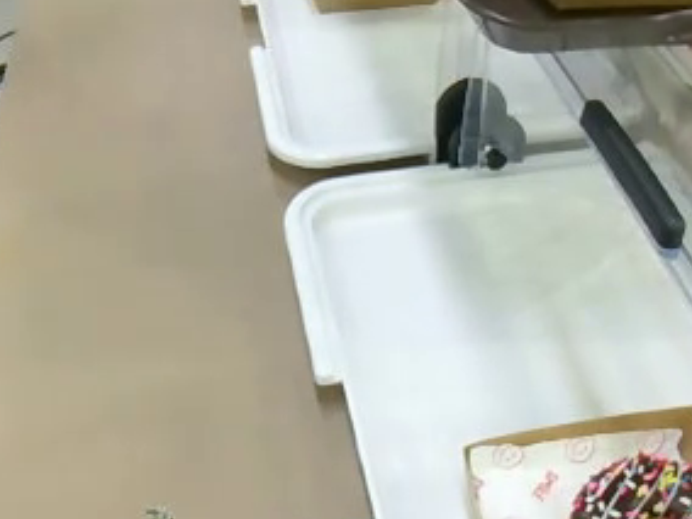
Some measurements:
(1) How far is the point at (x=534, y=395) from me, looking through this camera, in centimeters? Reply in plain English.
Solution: From where the picture was taken, the point at (x=534, y=395) is about 51.8 cm away.
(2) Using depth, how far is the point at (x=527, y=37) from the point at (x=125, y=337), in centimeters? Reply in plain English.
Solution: The direct distance between the point at (x=527, y=37) and the point at (x=125, y=337) works out to 33.1 cm.
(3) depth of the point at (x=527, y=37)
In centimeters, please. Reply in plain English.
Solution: In this image, the depth of the point at (x=527, y=37) is roughly 38.3 cm.
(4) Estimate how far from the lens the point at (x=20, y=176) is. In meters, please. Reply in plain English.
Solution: The point at (x=20, y=176) has a depth from the camera of 0.709 m.
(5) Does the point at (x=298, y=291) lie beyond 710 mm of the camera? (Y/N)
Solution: N.
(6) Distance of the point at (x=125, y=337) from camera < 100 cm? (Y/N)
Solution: Y.
